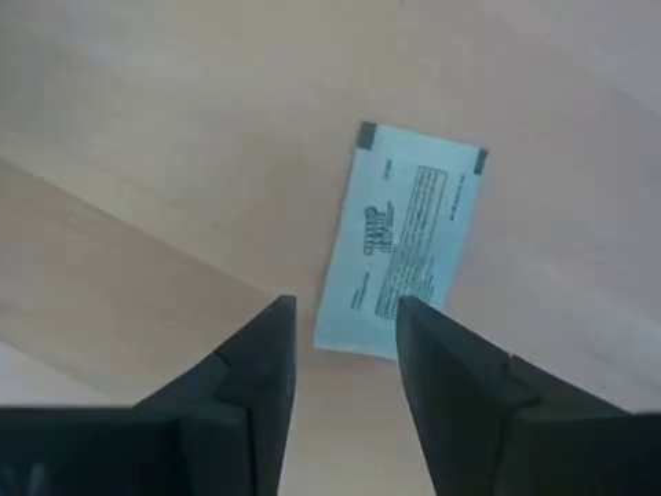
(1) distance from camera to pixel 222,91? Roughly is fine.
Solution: 0.12 metres from the camera.
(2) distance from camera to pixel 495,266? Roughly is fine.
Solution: 0.13 metres from the camera.
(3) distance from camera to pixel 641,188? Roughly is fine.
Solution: 0.13 metres from the camera.
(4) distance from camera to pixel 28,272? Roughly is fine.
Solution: 0.12 metres from the camera.
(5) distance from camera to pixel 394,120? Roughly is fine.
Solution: 0.12 metres from the camera.
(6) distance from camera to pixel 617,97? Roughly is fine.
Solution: 0.12 metres from the camera.
